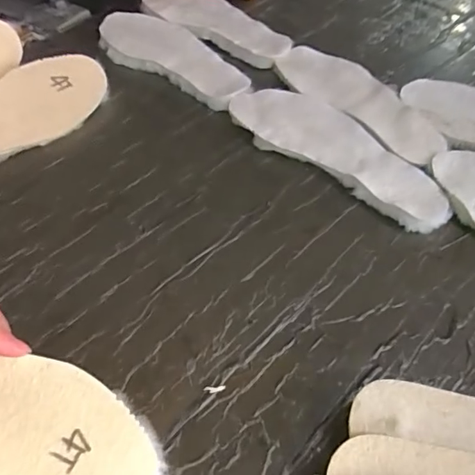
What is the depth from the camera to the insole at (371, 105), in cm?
56.4
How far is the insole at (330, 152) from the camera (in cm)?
51.3
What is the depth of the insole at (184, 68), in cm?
63.4
